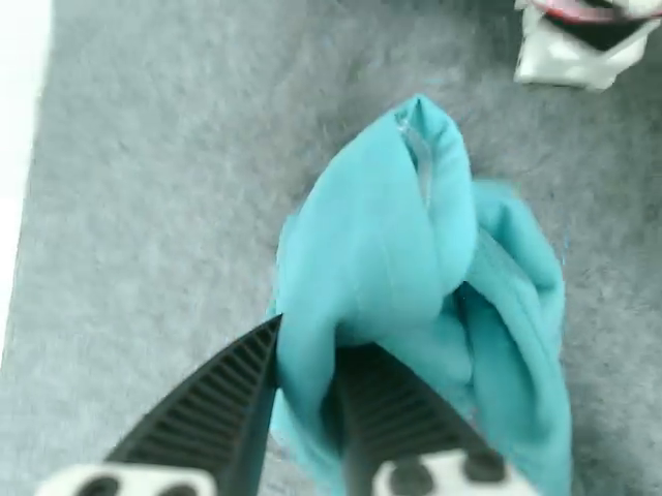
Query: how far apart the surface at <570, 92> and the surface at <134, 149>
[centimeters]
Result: 31.9 centimeters.
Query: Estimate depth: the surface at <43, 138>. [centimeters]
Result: 42.8 centimeters.
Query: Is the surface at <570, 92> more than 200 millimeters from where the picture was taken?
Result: Yes.
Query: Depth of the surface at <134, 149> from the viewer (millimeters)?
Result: 385 millimeters.
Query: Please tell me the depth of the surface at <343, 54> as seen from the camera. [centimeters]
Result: 31.6 centimeters.
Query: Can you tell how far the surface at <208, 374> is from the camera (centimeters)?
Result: 10.5 centimeters.
